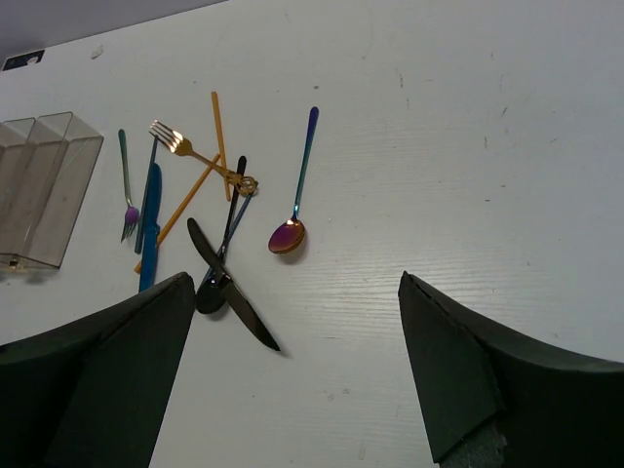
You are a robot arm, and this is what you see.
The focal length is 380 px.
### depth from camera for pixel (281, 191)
18.2 in

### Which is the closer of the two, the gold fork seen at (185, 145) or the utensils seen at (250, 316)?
The utensils

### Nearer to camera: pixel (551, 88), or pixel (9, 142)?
Pixel (551, 88)

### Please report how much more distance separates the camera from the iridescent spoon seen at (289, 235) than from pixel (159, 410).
11.8 in

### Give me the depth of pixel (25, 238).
22.9 in

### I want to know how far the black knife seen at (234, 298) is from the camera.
16.4 in

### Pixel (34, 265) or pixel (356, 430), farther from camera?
Pixel (34, 265)

